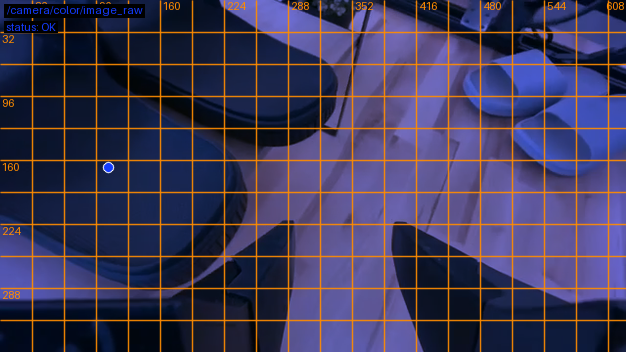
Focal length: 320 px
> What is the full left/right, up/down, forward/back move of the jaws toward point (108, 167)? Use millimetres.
Left: 120 millimeters, up: 4 millimeters, forward: 61 millimeters
